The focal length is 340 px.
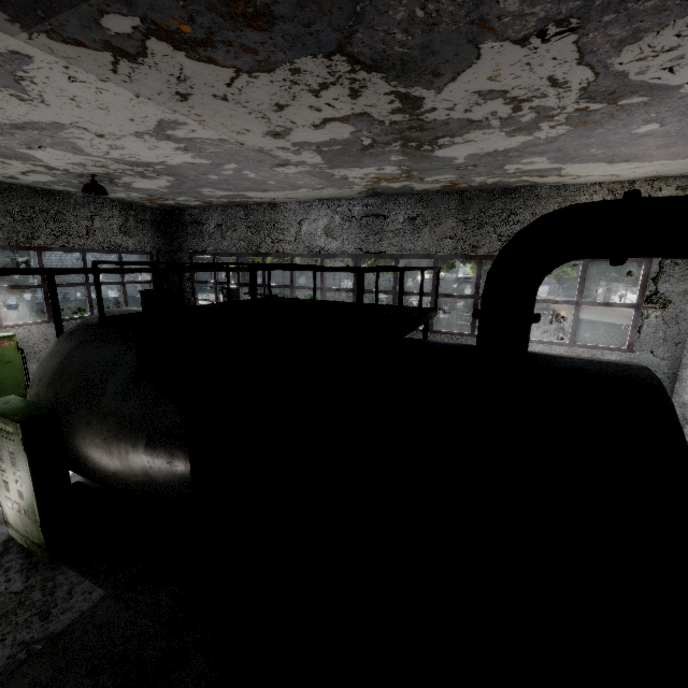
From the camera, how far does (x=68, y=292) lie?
96.8 ft

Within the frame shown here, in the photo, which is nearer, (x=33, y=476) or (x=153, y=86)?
(x=153, y=86)

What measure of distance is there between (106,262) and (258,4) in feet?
10.5

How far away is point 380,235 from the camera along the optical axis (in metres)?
11.4

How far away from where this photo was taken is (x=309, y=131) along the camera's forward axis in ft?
19.0

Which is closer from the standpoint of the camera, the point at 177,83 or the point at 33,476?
the point at 177,83

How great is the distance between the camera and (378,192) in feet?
34.9

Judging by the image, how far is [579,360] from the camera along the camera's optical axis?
12.8ft

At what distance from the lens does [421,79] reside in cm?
407

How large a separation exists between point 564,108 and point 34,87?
7.07 m

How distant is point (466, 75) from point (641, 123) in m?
3.28

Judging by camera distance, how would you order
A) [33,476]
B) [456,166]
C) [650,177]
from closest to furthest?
[33,476] < [456,166] < [650,177]

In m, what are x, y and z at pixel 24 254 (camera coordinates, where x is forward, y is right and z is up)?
(31.92, -29.68, 8.33)

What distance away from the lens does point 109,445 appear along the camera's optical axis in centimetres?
511

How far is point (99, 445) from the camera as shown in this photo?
5.22 m

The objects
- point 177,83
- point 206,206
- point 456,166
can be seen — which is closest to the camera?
point 177,83

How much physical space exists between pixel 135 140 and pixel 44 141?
1.85 metres

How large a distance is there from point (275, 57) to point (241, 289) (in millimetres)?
10767

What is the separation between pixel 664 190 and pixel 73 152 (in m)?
13.4

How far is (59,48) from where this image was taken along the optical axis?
3635mm

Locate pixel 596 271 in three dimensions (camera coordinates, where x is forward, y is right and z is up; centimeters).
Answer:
(3272, 2398, 690)

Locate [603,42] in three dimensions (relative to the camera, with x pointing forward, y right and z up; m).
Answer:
(3.35, 2.53, 2.94)

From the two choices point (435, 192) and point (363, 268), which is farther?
point (435, 192)
